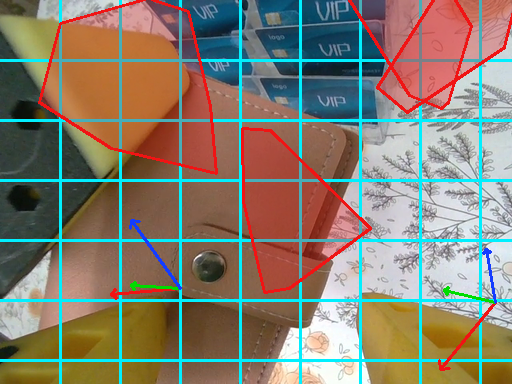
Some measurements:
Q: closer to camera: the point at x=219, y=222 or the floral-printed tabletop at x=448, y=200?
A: The point at x=219, y=222
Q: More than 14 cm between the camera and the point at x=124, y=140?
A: No
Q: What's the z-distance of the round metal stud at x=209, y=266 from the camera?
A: 8.3 cm
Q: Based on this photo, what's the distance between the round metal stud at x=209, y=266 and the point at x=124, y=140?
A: 3.8 cm
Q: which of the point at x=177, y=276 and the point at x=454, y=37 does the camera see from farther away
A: The point at x=454, y=37
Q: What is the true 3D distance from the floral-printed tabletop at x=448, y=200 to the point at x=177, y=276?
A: 20.7 cm
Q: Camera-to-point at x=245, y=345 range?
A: 9.2 cm
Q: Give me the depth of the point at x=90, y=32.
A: 6.8 cm
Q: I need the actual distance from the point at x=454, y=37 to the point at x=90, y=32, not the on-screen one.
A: 25.4 cm
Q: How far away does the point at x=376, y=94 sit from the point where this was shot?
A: 20.9 cm
